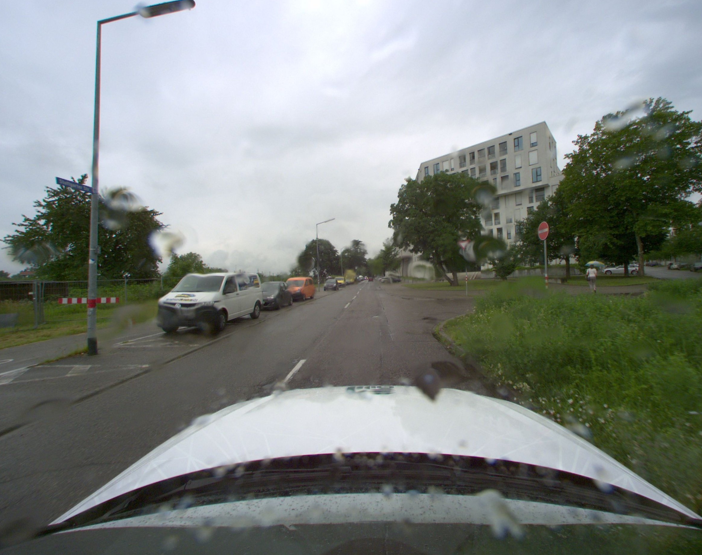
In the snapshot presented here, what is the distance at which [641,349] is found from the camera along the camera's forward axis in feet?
10.2

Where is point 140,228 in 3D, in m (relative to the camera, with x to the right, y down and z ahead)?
(-21.69, -4.96, 31.28)

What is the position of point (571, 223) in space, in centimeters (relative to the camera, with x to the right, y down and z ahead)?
(2308, -557, 2905)

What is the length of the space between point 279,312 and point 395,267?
161 feet

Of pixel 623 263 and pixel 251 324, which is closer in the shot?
pixel 251 324

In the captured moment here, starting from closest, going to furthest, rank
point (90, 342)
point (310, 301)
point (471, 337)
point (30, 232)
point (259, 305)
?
point (471, 337), point (90, 342), point (259, 305), point (310, 301), point (30, 232)

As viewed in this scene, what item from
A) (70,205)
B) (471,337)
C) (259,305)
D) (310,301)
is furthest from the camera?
(70,205)

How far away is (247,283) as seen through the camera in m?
12.1

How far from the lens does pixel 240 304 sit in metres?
11.2

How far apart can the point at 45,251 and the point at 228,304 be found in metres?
33.5

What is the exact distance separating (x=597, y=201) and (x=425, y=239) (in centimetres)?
1674

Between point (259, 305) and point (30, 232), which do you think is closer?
point (259, 305)

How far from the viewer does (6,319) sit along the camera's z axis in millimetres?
12936

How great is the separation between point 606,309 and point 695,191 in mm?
30855

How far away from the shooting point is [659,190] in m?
24.3

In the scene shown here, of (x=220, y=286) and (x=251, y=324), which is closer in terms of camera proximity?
(x=220, y=286)

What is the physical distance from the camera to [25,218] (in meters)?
29.8

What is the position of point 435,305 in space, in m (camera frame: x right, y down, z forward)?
(4.33, 1.40, 14.50)

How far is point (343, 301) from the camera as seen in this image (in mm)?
19860

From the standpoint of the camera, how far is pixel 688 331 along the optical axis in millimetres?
3207

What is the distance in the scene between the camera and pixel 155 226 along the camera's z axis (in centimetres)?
3291

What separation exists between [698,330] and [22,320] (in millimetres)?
21550

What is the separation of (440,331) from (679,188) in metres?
30.8
